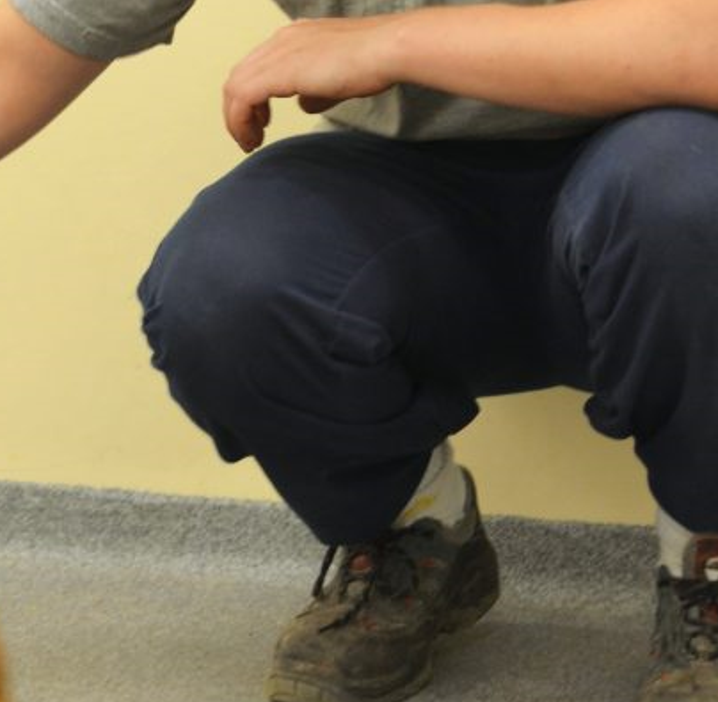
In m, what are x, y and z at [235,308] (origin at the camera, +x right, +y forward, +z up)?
(-0.11, 1.84, 0.04)

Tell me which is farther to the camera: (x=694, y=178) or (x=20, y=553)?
(x=20, y=553)

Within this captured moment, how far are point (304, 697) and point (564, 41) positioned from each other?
0.70m

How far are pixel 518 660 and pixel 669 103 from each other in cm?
68

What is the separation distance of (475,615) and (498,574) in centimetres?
7

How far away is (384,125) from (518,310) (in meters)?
0.22

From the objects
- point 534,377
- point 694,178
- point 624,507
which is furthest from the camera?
point 624,507

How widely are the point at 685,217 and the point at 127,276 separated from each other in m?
1.04

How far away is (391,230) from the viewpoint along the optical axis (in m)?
1.90

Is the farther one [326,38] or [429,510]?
[429,510]

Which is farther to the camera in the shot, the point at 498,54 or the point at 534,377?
the point at 534,377

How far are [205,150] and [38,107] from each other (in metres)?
0.53

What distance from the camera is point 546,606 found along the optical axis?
2.36 meters

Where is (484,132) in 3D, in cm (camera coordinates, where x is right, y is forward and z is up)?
(11, 195, 20)

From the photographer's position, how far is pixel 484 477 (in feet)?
8.02

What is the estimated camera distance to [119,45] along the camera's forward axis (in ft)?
6.45

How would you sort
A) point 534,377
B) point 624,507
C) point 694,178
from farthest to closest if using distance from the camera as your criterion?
point 624,507, point 534,377, point 694,178

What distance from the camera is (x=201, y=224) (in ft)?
6.22

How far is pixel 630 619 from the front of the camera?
7.55ft

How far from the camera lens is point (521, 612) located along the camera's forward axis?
7.67ft

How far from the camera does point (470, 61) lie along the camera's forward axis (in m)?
1.71

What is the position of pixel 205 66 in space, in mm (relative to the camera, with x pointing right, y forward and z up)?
(-177, 2442, 328)

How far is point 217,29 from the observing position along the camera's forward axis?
2419 millimetres
